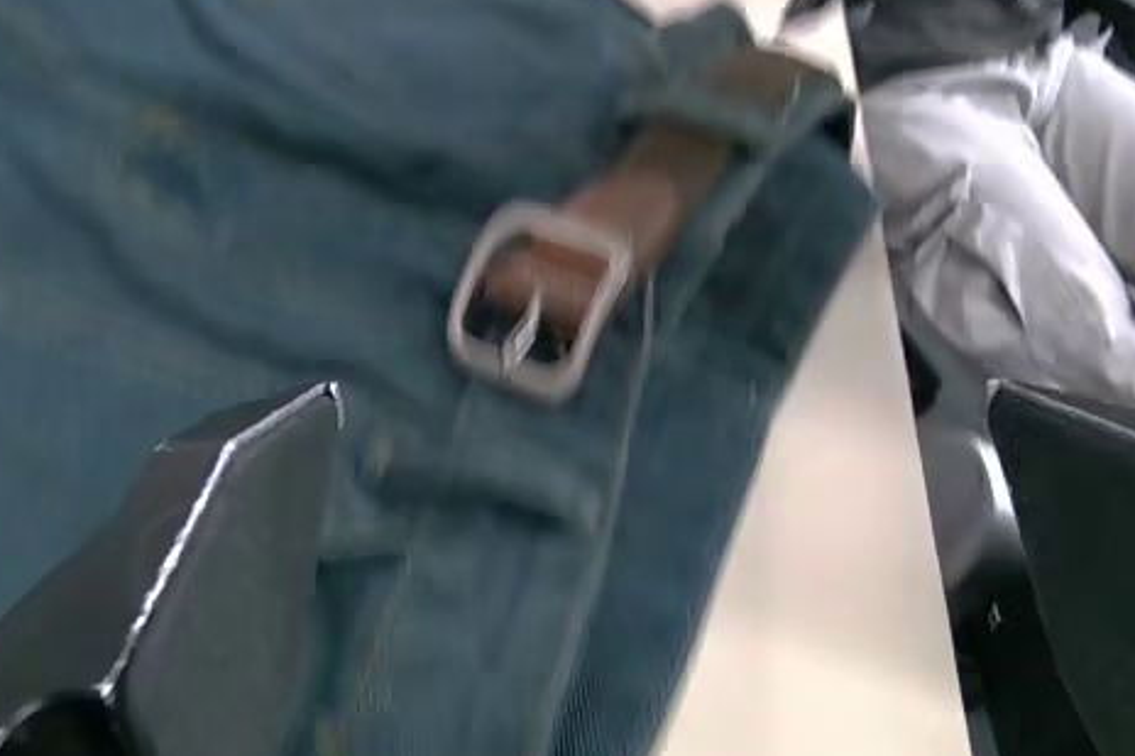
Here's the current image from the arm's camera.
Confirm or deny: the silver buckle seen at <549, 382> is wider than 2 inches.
no
